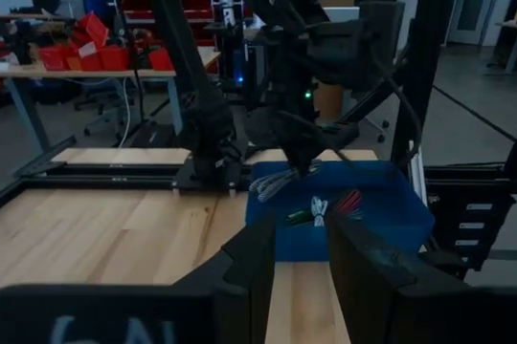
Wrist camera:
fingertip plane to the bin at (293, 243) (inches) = 10.4
